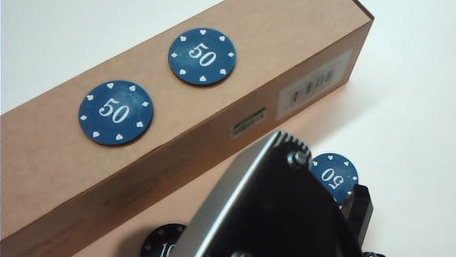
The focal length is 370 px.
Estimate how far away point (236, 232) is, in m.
0.111
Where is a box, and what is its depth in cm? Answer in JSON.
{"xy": [296, 28], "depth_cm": 22.7}
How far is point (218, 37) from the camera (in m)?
0.219
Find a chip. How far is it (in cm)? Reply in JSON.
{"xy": [203, 54], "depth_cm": 21.4}
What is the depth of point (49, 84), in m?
0.281
